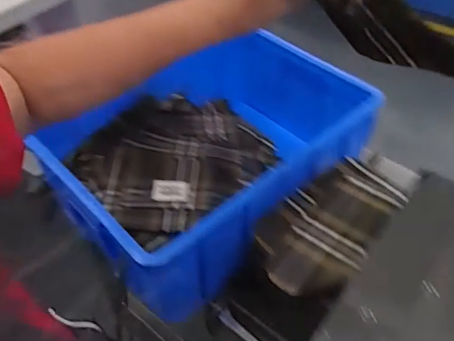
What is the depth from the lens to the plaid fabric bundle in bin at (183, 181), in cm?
91.3
